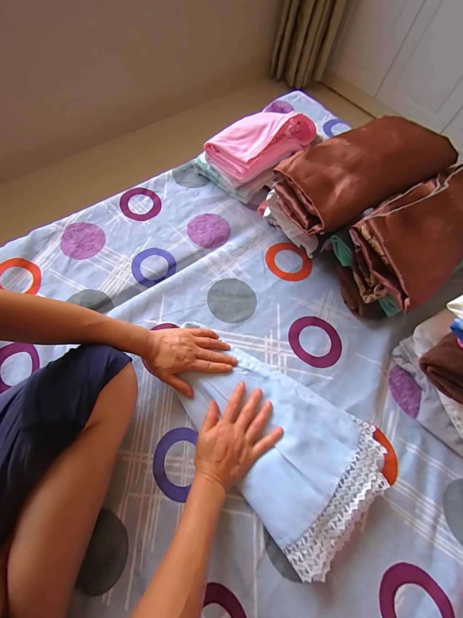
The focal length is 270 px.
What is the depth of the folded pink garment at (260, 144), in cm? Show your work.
Edge pixels: (215, 168), (304, 115)
True span ≈ 23.4 cm
Span in the image = √((304 − 215)² + (168 − 115)²) = 104 px
Distance = focal length × true span ÷ span in the image = 270 × 23.4 ÷ 104 = 60.8 cm
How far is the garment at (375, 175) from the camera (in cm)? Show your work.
Edge pixels: (281, 208), (441, 135)
True span ≈ 29.9 cm
Span in the image = √((441 − 281)² + (208 − 135)²) = 176 px
Distance = focal length × true span ÷ span in the image = 270 × 29.9 ÷ 176 = 45.9 cm
